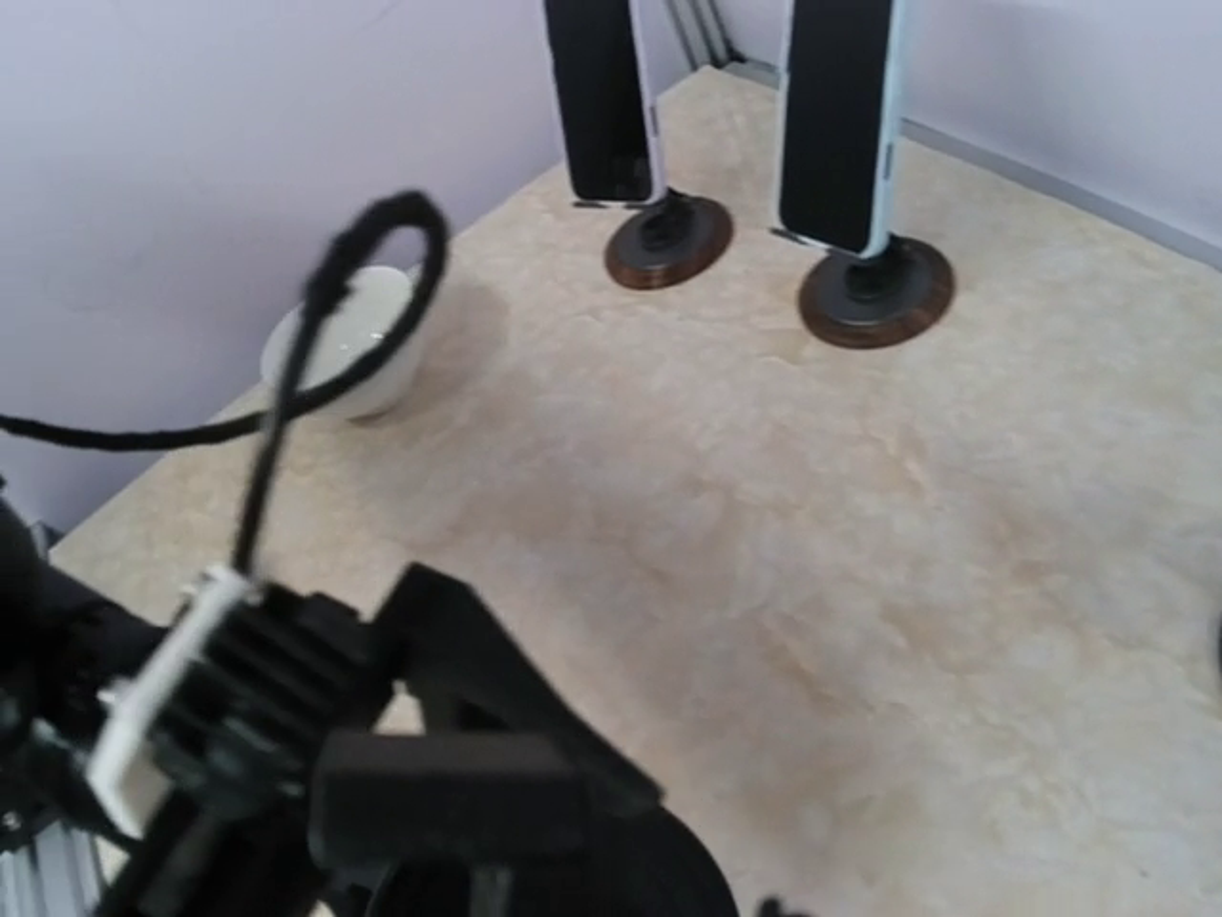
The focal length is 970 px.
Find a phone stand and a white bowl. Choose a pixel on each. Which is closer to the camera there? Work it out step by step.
Phone stand: pixel (860, 304), depth: about 55.4 cm
White bowl: pixel (379, 295), depth: about 67.9 cm
Depths: 55.4 < 67.9
Closer to the camera: phone stand
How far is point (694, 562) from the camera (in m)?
0.495
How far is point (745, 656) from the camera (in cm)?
44.9
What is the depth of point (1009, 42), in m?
0.550
